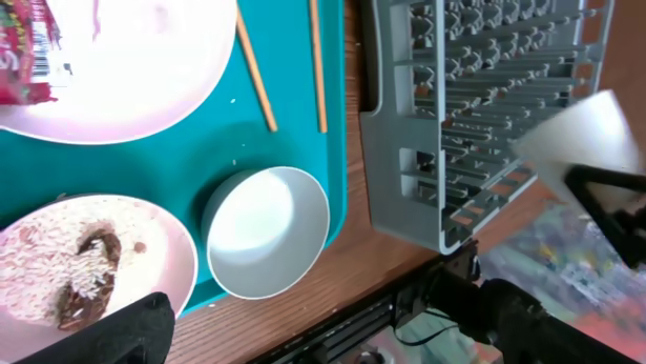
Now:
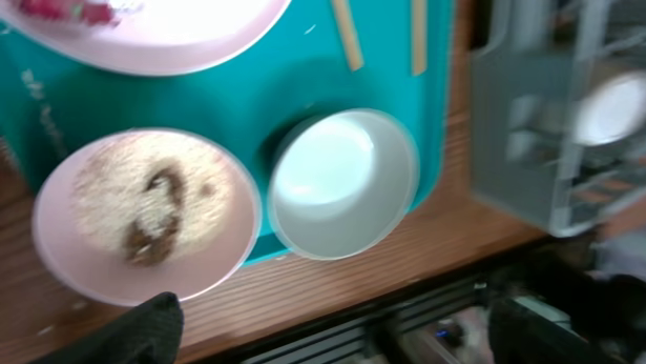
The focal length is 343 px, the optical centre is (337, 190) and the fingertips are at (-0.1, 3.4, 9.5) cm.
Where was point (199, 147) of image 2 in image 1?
[133, 207]
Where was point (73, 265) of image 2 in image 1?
out of view
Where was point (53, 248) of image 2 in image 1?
out of view
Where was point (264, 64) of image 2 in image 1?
[194, 130]
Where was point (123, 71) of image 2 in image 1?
[61, 141]
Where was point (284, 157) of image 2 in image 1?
[216, 211]
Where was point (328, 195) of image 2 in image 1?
[255, 240]
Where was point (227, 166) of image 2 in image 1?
[162, 222]
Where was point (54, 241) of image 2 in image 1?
out of view
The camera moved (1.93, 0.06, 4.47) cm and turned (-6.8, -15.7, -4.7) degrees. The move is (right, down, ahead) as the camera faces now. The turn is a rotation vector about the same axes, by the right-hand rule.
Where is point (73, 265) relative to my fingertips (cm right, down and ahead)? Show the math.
Same point in image 1: out of view, so can't triangulate
Estimated depth ≈ 20.4 cm
Right of the camera ≈ -16.0 cm
Down from the camera ≈ 4.5 cm
From the fingertips = (right, down, depth) - fingertips = (-16.0, 4.5, 20.4) - (-0.1, 3.4, 9.5) = (-15.9, 1.1, 10.9) cm
If I closed now, would that point be between the fingertips? no
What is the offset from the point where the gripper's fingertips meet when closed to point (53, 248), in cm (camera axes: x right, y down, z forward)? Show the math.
Same point in image 1: out of view, so can't triangulate
Estimated depth ≈ 19.4 cm
Right of the camera ≈ -16.3 cm
Down from the camera ≈ 3.3 cm
From the fingertips = (right, down, depth) - fingertips = (-16.3, 3.3, 19.4) - (-0.1, 3.4, 9.5) = (-16.2, -0.1, 9.9) cm
If I closed now, would that point be between the fingertips? no
